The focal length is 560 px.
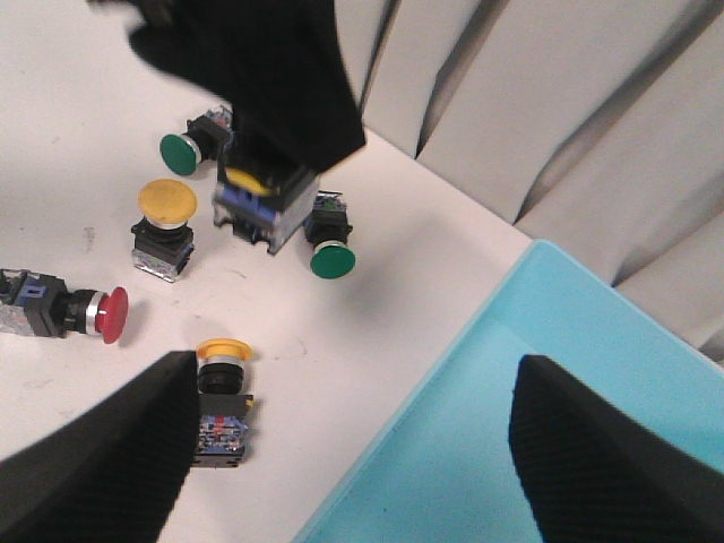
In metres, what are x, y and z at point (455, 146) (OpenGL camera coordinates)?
(0.098, 0.114, -0.566)

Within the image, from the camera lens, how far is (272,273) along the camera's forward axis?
0.465 metres

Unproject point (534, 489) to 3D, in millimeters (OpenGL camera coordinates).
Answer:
(33, -43, -105)

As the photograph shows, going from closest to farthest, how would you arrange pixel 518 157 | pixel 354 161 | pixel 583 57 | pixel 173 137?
pixel 583 57 → pixel 173 137 → pixel 518 157 → pixel 354 161

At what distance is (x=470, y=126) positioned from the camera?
21.10 inches

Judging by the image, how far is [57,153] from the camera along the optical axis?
46.3cm

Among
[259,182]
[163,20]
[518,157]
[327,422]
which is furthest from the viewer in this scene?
[518,157]

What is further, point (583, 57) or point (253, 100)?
point (583, 57)

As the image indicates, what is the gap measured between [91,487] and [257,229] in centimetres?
16.6

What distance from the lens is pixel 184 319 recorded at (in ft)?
1.362

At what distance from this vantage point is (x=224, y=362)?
0.372 m

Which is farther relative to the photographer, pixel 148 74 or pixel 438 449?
pixel 148 74

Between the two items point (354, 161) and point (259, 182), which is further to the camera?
point (354, 161)

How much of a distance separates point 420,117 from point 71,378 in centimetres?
38.9

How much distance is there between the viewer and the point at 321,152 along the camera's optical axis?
0.184 metres

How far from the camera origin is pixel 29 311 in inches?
13.57

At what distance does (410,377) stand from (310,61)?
1.087 ft

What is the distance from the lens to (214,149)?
0.507 m

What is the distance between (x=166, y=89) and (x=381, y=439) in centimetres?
40.8

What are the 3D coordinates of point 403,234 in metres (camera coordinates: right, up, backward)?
(0.044, 0.023, -0.539)

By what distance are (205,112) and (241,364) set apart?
278mm

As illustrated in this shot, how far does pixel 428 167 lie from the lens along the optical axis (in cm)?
60.8

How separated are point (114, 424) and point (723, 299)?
0.560m
